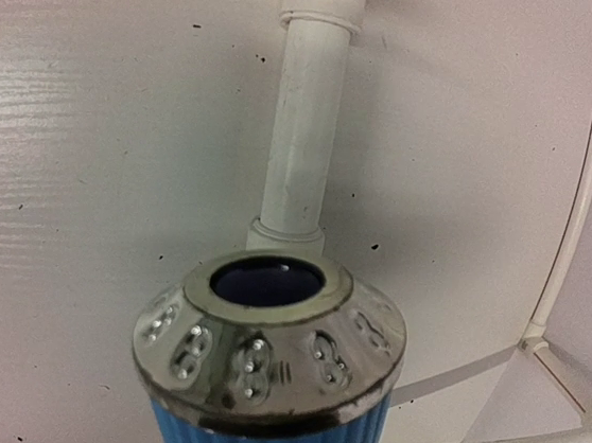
point (17, 437) distance to camera (cm): 15
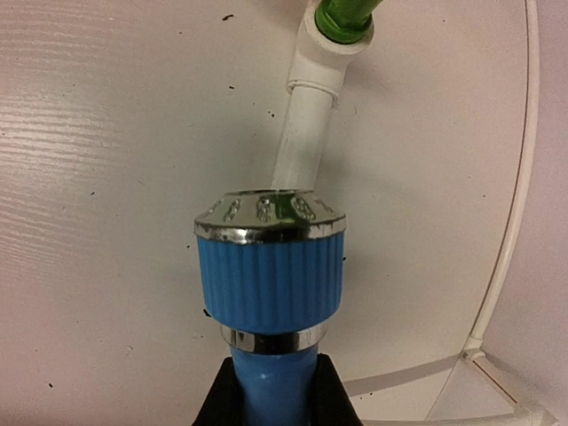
point (89, 74) distance to camera (cm): 14
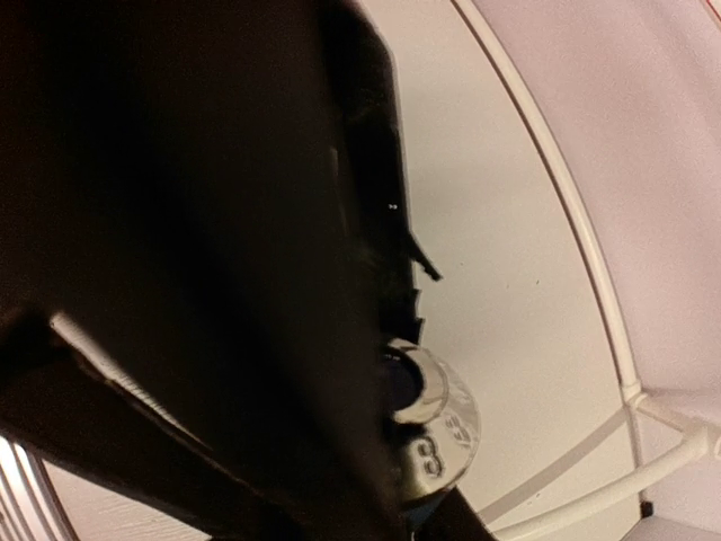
point (481, 266) distance to camera (cm): 43
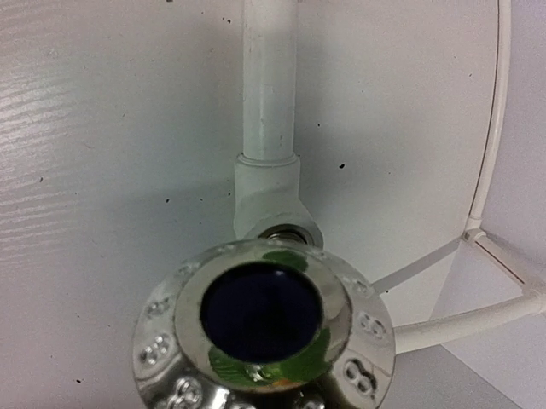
point (138, 85) distance to camera (cm): 12
